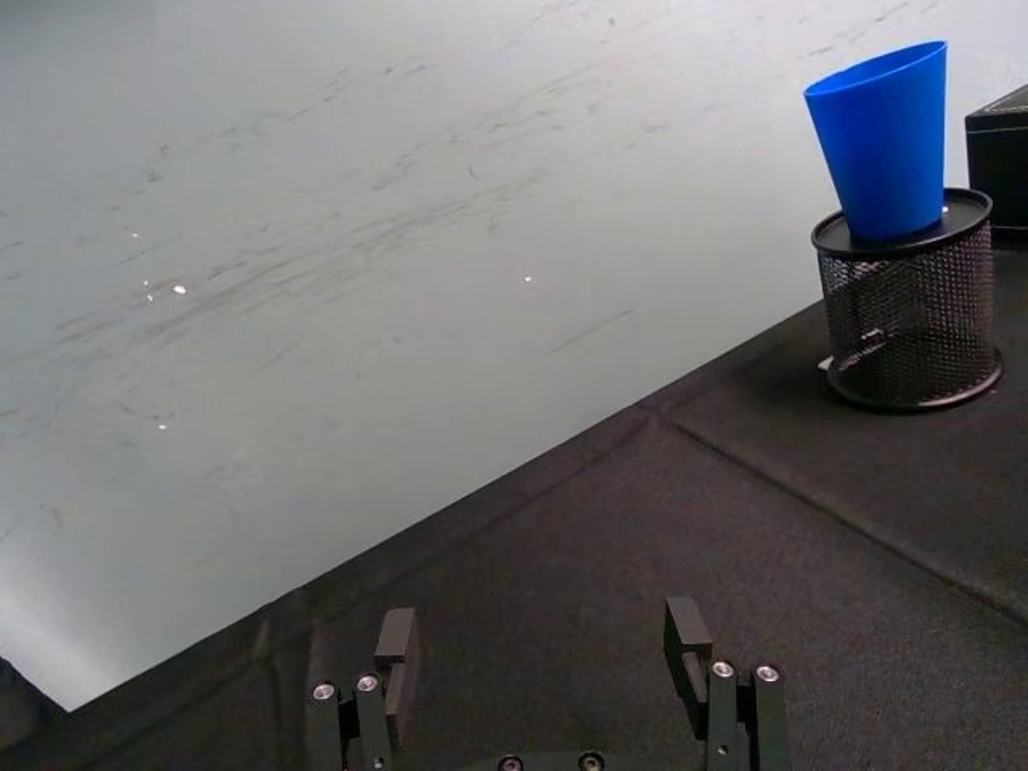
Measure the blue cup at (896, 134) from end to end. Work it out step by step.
True size ≈ 9.4 cm
Edges: (872, 60), (927, 225)
Size in the image = √((927 − 872)² + (225 − 60)²) = 174 px
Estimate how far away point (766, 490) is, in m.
0.340
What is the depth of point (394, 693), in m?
0.149
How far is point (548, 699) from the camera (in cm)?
27.7
